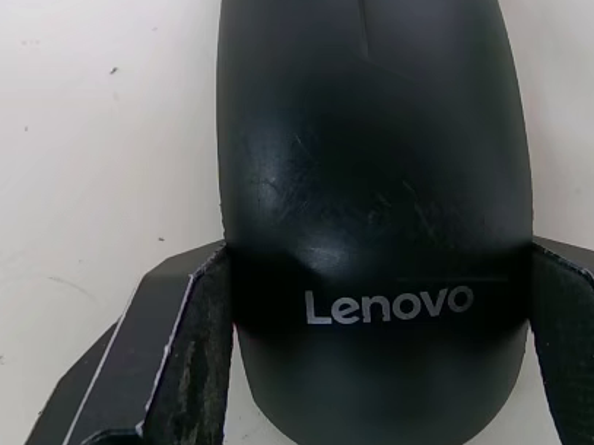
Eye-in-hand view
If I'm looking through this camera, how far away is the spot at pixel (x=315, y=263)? 8.4 centimeters
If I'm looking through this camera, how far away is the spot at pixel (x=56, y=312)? 10.8 centimeters
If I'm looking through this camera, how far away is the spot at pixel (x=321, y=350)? 8.5 centimeters
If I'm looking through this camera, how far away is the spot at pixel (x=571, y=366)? 7.4 centimeters
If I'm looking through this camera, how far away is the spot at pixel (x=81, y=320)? 10.8 centimeters
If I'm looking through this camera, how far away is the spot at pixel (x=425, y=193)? 8.4 centimeters
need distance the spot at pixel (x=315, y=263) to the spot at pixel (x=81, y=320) 5.1 centimeters
